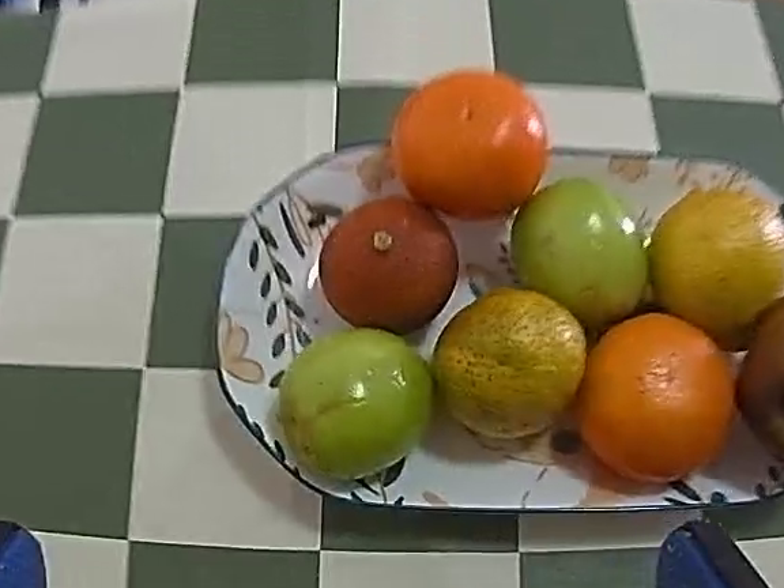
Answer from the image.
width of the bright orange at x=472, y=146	62 millimetres
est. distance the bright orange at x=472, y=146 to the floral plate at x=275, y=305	108 millimetres
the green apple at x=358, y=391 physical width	59 millimetres
